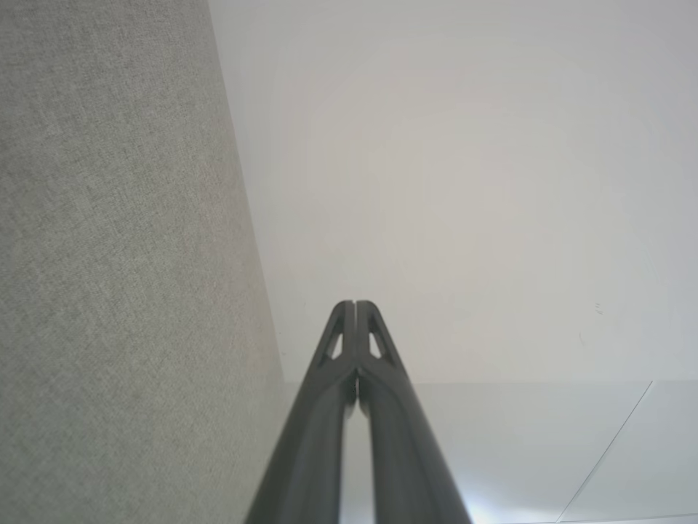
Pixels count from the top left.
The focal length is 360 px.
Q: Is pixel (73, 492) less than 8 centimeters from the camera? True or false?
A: false
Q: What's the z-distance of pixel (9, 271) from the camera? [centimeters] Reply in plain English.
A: The estimated depth of pixel (9, 271) from the camera is 13.6 centimeters.
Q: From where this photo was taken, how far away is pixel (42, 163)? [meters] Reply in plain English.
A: The distance between the lens and pixel (42, 163) is 0.150 meters.
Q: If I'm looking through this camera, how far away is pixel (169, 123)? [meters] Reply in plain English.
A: Pixel (169, 123) sits 0.256 meters from the camera.
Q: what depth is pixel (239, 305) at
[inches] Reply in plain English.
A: The z-distance from the camera to pixel (239, 305) is 15.4 inches.
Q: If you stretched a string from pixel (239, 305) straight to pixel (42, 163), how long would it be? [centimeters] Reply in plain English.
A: The real-world distance between pixel (239, 305) and pixel (42, 163) is approximately 25.7 centimeters.
